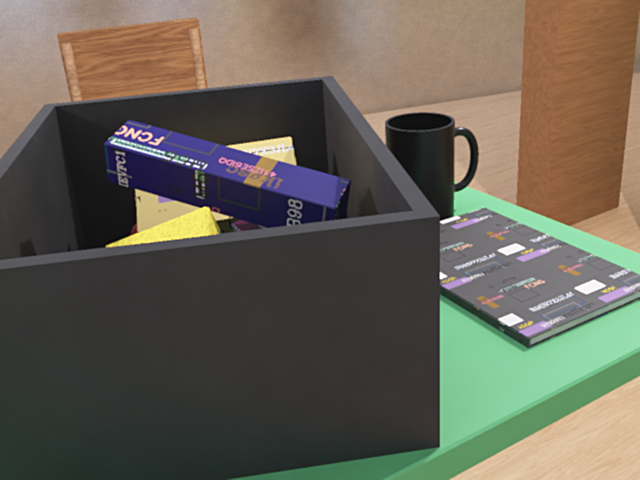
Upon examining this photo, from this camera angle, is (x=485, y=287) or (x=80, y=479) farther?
(x=485, y=287)

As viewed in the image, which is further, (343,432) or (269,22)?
(269,22)

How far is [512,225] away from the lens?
0.799 meters

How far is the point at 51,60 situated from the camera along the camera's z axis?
12.162 ft

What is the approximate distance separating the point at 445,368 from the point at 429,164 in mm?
280

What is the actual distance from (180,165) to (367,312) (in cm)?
21.0

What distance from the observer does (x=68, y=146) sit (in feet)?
2.531

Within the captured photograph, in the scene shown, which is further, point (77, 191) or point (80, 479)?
point (77, 191)

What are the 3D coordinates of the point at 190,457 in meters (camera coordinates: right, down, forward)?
(-0.083, 0.140, 0.477)

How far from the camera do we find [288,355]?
0.456 metres

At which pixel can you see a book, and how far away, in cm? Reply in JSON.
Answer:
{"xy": [527, 277], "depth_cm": 69.1}

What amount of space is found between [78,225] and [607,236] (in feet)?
7.360

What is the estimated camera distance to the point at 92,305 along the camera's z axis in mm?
424

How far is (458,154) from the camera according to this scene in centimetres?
356.2

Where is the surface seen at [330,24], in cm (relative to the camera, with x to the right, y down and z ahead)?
(5.7, -118.0, 406.4)

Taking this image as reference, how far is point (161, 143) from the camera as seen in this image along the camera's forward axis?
59.3cm

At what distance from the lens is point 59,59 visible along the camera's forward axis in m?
3.716

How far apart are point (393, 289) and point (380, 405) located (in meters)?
0.085
